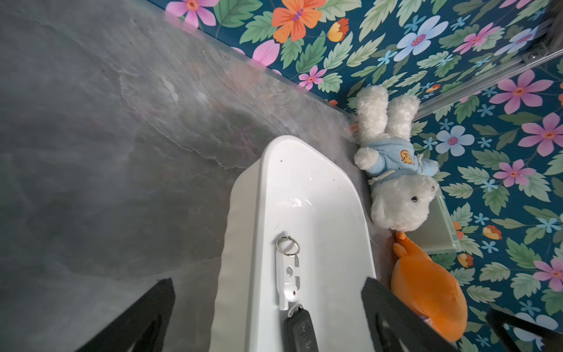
1. In reach or out of reach: with a 20 cm straight-line reach from the fingertips, is the black car key at pixel (300, 330) within reach? Write 1 for yes and 0 for no.
1
2. Is the gripper to the right or left of the white key fob at pixel (287, 274) in the image?
left
3. Which way does the black car key at pixel (300, 330) have to go in the picture to reach the white key fob at pixel (287, 274)? Up or down?
up
